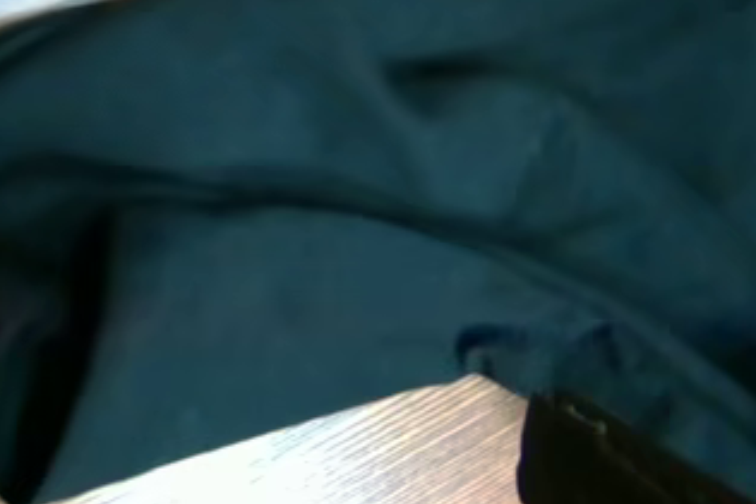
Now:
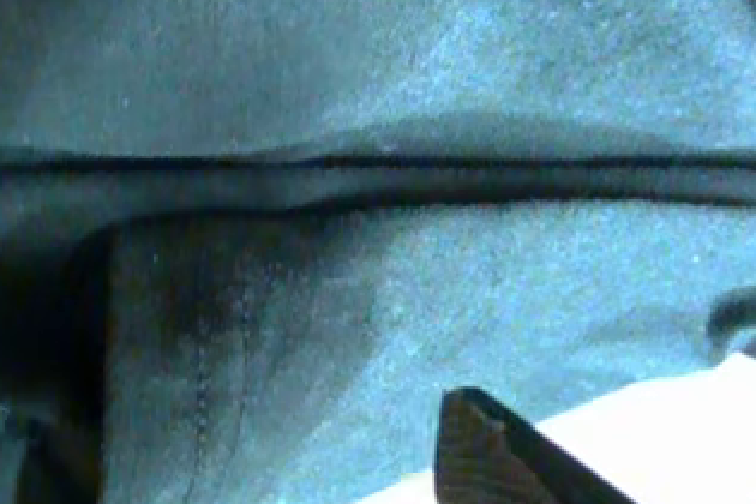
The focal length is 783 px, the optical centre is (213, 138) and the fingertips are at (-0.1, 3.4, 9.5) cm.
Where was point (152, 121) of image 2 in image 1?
[132, 147]
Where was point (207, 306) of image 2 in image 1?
[156, 254]
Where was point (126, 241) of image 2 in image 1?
[119, 213]
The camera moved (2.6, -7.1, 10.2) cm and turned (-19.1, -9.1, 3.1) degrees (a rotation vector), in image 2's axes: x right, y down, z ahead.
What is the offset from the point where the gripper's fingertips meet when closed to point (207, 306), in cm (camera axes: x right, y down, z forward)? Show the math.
Match in image 1: (156, 254)
Lens distortion: small
With the camera's turn undone = (156, 254) rotated by (19.1, 9.1, -3.1) degrees = (281, -11)
Shift in y = -11 - 306 = -317 px
Pixels from centre = -11 - 138 = -149 px
Depth = (focal length · move down - pixels from centre · move ahead) / shift = (783 · (-7.1) - (-149) · 10.2) / (-317) = (-5559.3 - (-1519.8)) / (-317) = -4039.5 / (-317) = 12.7 cm
Right of the camera = (x - centre x) · depth / focal length = (207 - 213) · 12.7 / 783 = -0.1 cm
Down from the camera = (y - centre y) · depth / focal length = (306 - 138) · 12.7 / 783 = 2.7 cm
From the fingertips = (right, down, depth) - fingertips = (-0.1, 2.7, 12.7) - (-0.1, 3.4, 9.5) = (0.0, -0.7, 3.2) cm
Between the fingers? no
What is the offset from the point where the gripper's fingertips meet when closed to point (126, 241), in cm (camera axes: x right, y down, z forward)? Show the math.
Match in image 1: (119, 213)
Lens distortion: small
With the camera's turn undone = (119, 213) rotated by (19.1, 9.1, -3.1) degrees = (241, -50)
Shift in y = -50 - 241 = -291 px
Pixels from centre = -50 - 138 = -188 px
Depth = (focal length · move down - pixels from centre · move ahead) / shift = (783 · (-7.1) - (-188) · 10.2) / (-291) = (-5559.3 - (-1917.6)) / (-291) = -3641.7 / (-291) = 12.5 cm
Right of the camera = (x - centre x) · depth / focal length = (126 - 213) · 12.5 / 783 = -1.4 cm
Down from the camera = (y - centre y) · depth / focal length = (241 - 138) · 12.5 / 783 = 1.6 cm
From the fingertips = (right, down, depth) - fingertips = (-1.4, 1.6, 12.5) - (-0.1, 3.4, 9.5) = (-1.3, -1.8, 3.0) cm
Between the fingers? no
